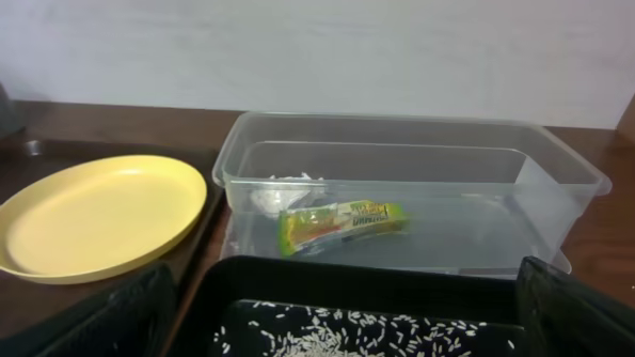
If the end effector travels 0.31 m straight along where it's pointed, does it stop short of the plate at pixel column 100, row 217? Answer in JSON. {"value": false}
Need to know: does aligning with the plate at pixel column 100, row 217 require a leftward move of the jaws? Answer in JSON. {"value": true}
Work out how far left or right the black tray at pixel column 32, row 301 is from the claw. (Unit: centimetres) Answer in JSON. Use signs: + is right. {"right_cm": -23.6}
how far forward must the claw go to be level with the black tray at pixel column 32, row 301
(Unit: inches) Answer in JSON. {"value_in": 4.8}
